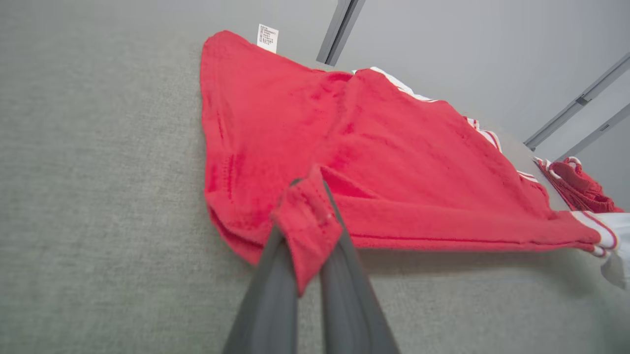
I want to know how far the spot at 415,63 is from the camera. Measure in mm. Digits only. 760
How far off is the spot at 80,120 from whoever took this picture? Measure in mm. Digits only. 150
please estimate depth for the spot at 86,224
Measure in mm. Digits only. 114
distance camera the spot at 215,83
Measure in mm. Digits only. 221
